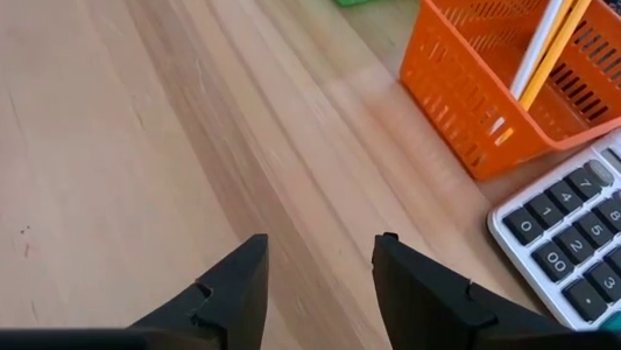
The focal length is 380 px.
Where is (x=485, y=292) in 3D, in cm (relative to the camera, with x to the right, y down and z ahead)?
(3.3, 2.2, 7.3)

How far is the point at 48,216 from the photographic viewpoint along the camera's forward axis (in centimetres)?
15.1

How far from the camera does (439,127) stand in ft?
0.785

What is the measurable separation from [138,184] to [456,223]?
16.6cm

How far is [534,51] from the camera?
246 mm

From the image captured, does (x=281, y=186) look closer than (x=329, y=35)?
Yes

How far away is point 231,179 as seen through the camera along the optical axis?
18.5 cm

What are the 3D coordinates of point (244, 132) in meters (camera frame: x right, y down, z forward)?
(-0.036, -0.023, 0.201)

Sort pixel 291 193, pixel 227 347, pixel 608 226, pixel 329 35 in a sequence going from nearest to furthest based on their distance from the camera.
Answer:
1. pixel 227 347
2. pixel 291 193
3. pixel 608 226
4. pixel 329 35

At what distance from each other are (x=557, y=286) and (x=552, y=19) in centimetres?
17.0

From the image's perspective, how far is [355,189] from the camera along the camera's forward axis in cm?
20.3

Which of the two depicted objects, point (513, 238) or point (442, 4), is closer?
point (513, 238)

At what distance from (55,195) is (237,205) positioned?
0.257 feet

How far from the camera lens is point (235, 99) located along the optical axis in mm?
211

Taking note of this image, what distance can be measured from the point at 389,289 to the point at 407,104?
17.7 centimetres

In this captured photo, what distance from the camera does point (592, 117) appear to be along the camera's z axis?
28.2cm

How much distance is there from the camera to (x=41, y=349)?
1.29 inches

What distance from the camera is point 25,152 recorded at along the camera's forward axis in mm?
162

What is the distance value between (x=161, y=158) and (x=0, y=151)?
0.223 ft

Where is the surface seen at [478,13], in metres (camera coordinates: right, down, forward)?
(0.108, -0.104, 0.253)

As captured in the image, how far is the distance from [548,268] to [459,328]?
0.162 meters

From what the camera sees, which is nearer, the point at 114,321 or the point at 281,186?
the point at 114,321

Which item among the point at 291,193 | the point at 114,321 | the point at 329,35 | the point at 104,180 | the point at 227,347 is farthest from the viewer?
the point at 329,35
